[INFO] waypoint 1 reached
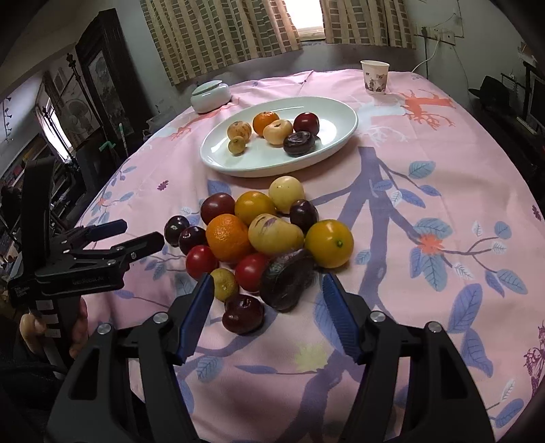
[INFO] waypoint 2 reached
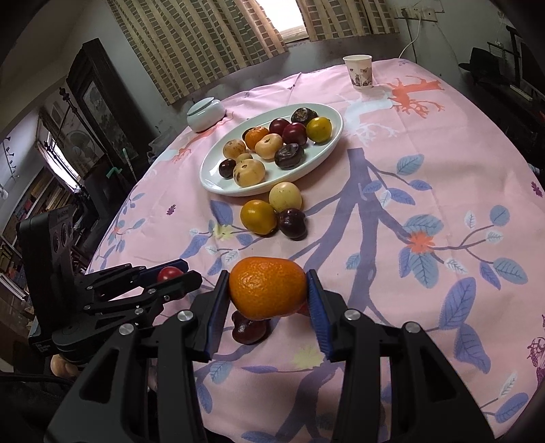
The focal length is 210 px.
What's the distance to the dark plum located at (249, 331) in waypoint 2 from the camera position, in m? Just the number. 0.15
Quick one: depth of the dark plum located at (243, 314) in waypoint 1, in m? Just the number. 0.14
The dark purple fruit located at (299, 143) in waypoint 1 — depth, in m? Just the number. 0.26
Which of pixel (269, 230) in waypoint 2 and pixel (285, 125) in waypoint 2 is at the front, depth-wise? pixel (269, 230) in waypoint 2
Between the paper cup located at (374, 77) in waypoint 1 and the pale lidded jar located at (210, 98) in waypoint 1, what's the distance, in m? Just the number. 0.48
